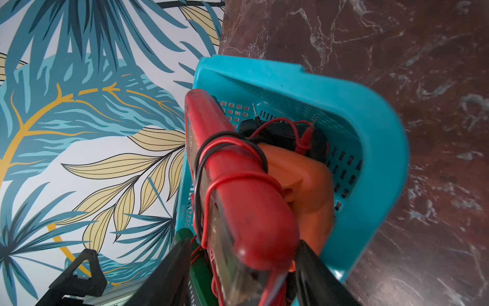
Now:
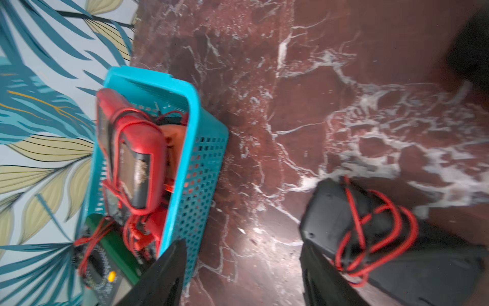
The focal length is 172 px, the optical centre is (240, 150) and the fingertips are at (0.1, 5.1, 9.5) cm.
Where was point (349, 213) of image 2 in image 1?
out of view
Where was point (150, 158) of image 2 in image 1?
[267, 276]
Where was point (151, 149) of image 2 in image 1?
[268, 259]
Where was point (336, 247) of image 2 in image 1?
out of view
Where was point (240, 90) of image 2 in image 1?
[423, 79]
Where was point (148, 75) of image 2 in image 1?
[249, 67]
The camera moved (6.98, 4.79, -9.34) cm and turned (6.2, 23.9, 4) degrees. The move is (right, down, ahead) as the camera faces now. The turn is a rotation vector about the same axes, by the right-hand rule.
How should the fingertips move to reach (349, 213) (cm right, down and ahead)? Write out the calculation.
Same point in image 1: out of view, so can't triangulate
Depth by eye ≈ 15.3 cm
Right of the camera ≈ 9.7 cm
Down from the camera ≈ 5.2 cm
Offset = (right, down, depth) − fingertips = (9.7, 5.2, 15.3) − (0.1, 5.1, 9.5) = (9.6, 0.1, 5.8) cm
Between the fingers? no
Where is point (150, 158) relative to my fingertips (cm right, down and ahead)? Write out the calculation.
Same point in image 1: (267, 276)
Lens distortion: small
Without the rotation = (267, 276) rotated by (-6.2, -23.9, -4) degrees = (204, 309)
Disparity in y = 309 − 158 = 151 px
Pixels from centre = 309 − 150 = 159 px
Depth = (focal length × move down − pixels from centre × move ahead) ÷ disparity = (172 × 4.79 − 159 × (-9.34)) ÷ 151 = (823.88 − (-1485.06)) ÷ 151 = 2308.94 ÷ 151 = 15.3 cm
Right of the camera = (x − centre x) × depth ÷ focal length = (150 − 240) × 15.3 ÷ 172 = -8.0 cm
Down from the camera = (y − centre y) × depth ÷ focal length = (158 − 150) × 15.3 ÷ 172 = 0.7 cm
Offset = (right, down, depth) − fingertips = (-8.0, 0.7, 15.3) − (0.1, 5.1, 9.5) = (-8.1, -4.4, 5.8) cm
Between the fingers? no
